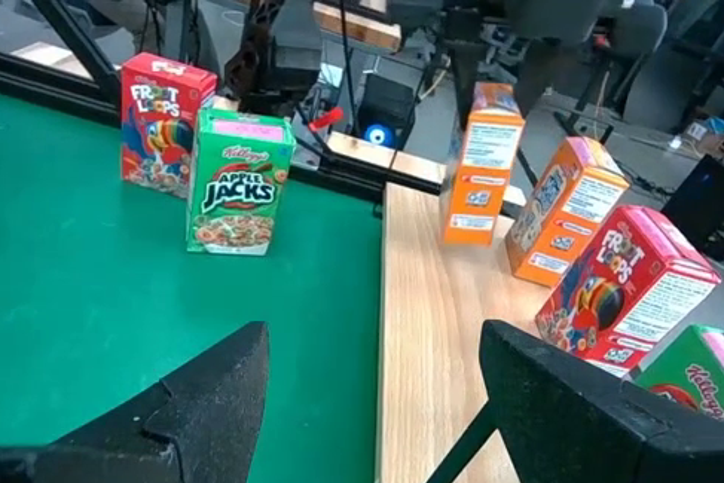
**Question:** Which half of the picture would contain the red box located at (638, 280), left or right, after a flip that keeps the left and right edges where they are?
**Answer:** right

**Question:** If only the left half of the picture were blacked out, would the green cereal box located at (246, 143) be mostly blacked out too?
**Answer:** yes

